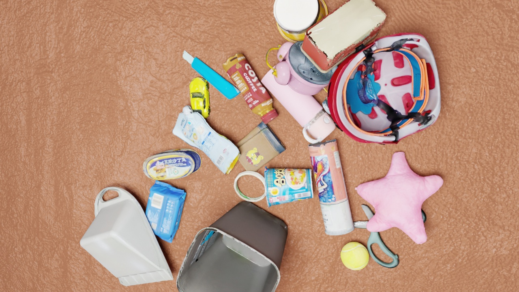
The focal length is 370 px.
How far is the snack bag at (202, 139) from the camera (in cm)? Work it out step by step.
Edge pixels: (178, 116), (236, 162)
Real size across the line of sight ≈ 18.5 cm
Size in the image = √((236 − 178)² + (162 − 116)²) = 74 px
Depth = focal length × real size / size in the image = 370 × 18.5 / 74 = 92.5 cm
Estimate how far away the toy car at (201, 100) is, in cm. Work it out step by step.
Edge pixels: (202, 77), (204, 117)
Real size across the line of sight ≈ 10.2 cm
Size in the image = √((204 − 202)² + (117 − 77)²) = 40 px
Depth = focal length × real size / size in the image = 370 × 10.2 / 40 = 94.3 cm
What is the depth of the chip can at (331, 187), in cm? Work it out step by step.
Edge pixels: (321, 142), (341, 235)
Real size across the line of sight ≈ 22.2 cm
Size in the image = √((341 − 321)² + (235 − 142)²) = 95 px
Depth = focal length × real size / size in the image = 370 × 22.2 / 95 = 86.5 cm
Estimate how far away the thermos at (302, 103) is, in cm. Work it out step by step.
Edge pixels: (270, 69), (325, 138)
Real size across the line of sight ≈ 20.2 cm
Size in the image = √((325 − 270)² + (138 − 69)²) = 88 px
Depth = focal length × real size / size in the image = 370 × 20.2 / 88 = 84.9 cm
